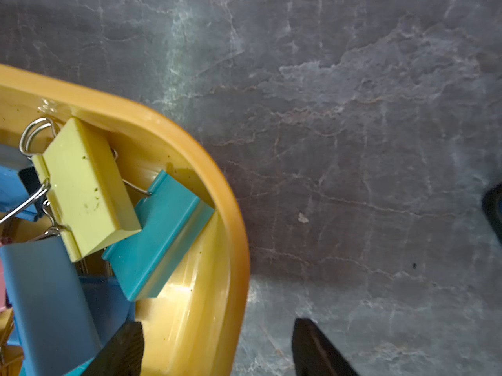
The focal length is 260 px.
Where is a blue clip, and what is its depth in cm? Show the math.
Location: (173, 214)
Edges: (121, 286), (188, 189)
Size in pixels = √((188 - 121)² + (286 - 189)²) = 118 px
Physical size ≈ 5.0 cm
Distance = focal length × physical size / size in pixels = 260 × 5.0 / 118 = 11.0 cm
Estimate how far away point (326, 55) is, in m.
0.135
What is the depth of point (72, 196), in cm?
11.5
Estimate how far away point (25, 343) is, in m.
0.093
